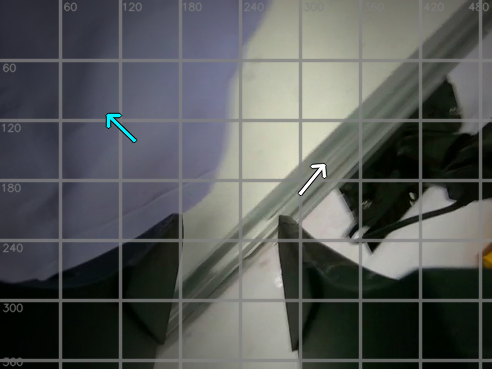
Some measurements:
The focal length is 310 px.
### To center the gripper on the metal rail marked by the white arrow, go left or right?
right

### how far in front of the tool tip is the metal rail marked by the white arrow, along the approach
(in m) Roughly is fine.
0.14 m

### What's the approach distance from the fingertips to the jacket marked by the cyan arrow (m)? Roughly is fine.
0.10 m

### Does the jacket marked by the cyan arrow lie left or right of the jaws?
left

